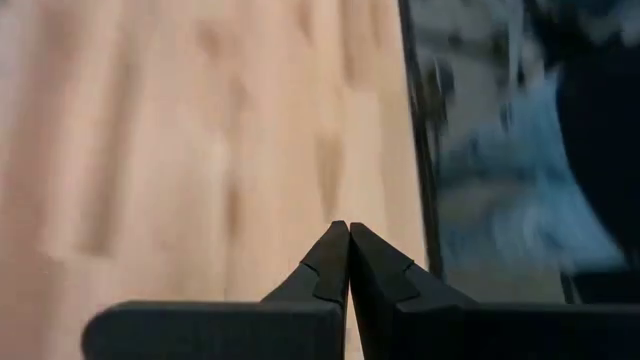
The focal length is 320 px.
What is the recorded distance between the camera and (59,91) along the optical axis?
27.2 centimetres

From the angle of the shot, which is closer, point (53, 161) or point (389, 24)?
point (53, 161)

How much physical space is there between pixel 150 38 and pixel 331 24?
0.208m

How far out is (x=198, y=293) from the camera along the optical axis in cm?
27.3

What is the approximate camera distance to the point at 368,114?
1.271ft

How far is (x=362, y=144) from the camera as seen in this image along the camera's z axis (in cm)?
37.3

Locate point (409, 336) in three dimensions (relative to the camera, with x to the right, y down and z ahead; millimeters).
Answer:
(15, 26, 54)

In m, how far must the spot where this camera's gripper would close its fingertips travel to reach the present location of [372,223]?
0.247

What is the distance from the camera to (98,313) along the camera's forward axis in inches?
9.63

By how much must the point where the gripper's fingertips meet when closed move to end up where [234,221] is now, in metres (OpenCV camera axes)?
(-0.091, 0.017, 0.190)

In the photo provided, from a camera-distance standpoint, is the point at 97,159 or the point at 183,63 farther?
the point at 183,63

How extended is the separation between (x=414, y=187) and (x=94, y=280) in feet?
1.065

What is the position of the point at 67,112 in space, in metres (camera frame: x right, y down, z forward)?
(-0.215, -0.059, 0.270)

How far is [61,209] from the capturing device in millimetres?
252

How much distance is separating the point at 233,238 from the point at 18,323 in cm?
15.7

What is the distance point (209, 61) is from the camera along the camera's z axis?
0.330m

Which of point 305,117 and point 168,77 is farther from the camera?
point 305,117

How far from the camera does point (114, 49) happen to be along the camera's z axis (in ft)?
0.977

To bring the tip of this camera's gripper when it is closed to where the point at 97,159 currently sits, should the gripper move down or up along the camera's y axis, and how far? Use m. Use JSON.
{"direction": "up", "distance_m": 0.038}

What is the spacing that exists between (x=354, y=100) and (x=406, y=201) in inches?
5.26

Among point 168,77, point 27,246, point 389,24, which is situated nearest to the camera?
point 27,246

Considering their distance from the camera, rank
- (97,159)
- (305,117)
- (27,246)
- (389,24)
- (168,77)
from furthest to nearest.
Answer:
1. (389,24)
2. (305,117)
3. (168,77)
4. (97,159)
5. (27,246)

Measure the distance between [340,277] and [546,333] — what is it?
1.50 inches

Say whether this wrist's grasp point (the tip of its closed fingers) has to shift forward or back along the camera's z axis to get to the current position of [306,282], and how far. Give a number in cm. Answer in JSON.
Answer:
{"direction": "back", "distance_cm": 4.5}

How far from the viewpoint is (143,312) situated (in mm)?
35

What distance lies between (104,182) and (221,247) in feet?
0.363

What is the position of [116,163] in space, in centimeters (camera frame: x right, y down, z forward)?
(-17.6, -1.6, 27.5)
